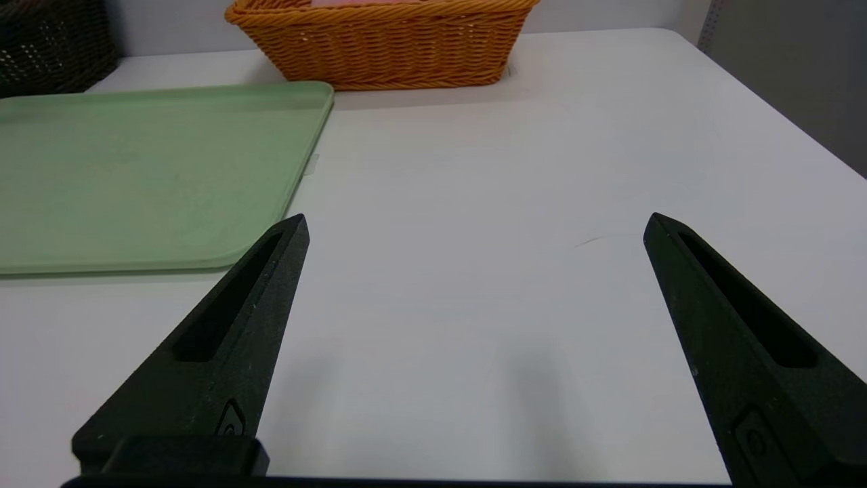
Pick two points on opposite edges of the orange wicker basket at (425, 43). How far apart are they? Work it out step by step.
Actual size ≈ 24.4 cm
Opposite edges: (257, 45), (512, 45)
Apparent size = 512 − 257 = 255 px
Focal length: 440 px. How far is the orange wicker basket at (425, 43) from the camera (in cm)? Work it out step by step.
Depth = focal length × actual size ÷ apparent size = 440 × 24.4 ÷ 255 = 42.1 cm
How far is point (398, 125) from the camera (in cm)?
40.0
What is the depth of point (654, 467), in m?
0.17
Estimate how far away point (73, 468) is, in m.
0.18
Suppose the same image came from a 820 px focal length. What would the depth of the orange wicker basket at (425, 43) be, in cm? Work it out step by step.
Depth = focal length × actual size ÷ apparent size = 820 × 24.4 ÷ 255 = 78.5 cm
